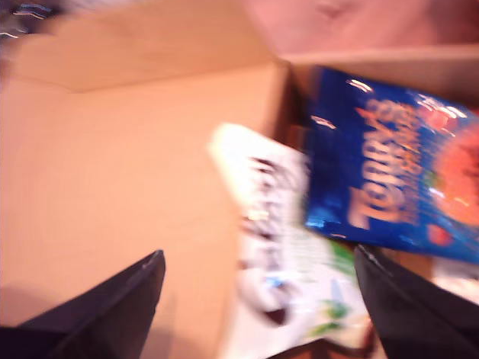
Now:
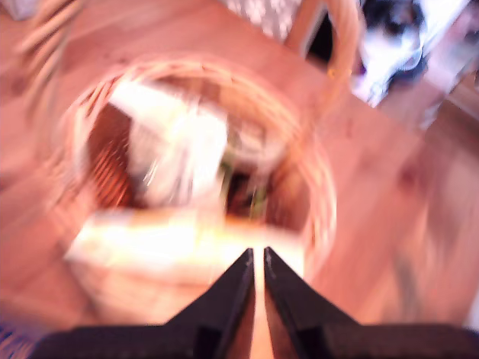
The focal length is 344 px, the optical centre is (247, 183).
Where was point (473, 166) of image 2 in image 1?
out of view
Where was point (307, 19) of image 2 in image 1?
out of view
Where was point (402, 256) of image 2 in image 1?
out of view
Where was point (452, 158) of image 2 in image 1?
out of view
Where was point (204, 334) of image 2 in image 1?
on the gripper
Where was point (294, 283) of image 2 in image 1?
on the gripper
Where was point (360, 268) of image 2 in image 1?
out of view
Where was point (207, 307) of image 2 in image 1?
on the gripper
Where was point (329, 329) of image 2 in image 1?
on the gripper
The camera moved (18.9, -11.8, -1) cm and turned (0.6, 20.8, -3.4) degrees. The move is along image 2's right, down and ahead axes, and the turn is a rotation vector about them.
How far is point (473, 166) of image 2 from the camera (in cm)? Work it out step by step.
Same point in image 1: out of view, so can't triangulate
Depth ≈ 39.4 cm
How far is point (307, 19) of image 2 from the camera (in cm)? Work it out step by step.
Same point in image 1: out of view, so can't triangulate
Depth ≈ 47.4 cm
